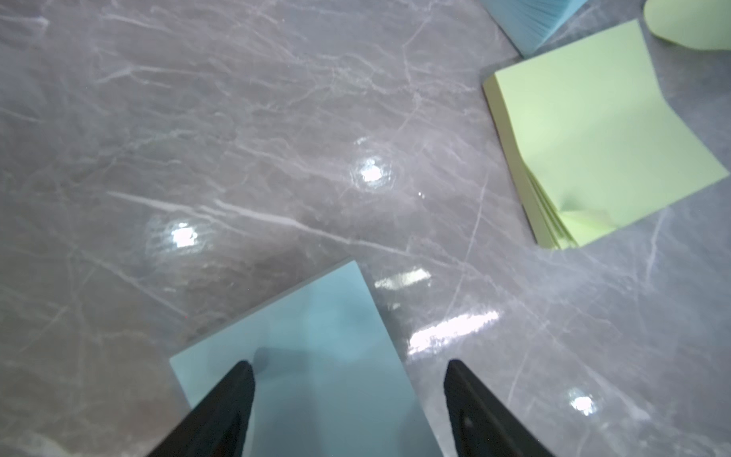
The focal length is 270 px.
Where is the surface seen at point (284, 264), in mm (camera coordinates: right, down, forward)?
(-35, 14, 112)

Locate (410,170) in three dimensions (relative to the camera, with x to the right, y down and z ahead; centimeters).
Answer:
(2.0, -2.5, 12.0)

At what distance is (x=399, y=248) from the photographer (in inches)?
4.72

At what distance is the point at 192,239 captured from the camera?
10.6cm

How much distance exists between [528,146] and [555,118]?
0.017 meters

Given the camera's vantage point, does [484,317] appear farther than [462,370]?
Yes

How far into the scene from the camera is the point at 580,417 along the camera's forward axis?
135 millimetres

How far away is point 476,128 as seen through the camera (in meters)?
0.125

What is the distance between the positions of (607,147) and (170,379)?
0.674ft

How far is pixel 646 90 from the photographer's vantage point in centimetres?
12.8

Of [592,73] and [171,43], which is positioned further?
[592,73]

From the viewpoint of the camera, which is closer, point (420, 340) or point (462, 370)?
point (462, 370)

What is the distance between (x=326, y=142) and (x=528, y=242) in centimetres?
10.3

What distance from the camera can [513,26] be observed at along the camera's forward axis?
12.1 centimetres

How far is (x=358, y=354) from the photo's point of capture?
0.106 m

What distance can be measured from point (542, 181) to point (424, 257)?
5.7 centimetres

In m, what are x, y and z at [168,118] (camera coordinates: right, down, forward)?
(-0.080, -0.042, 0.104)

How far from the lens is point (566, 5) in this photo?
0.337ft

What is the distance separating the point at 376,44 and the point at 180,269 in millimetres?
122

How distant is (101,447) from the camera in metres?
0.101

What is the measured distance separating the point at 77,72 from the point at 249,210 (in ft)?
0.273
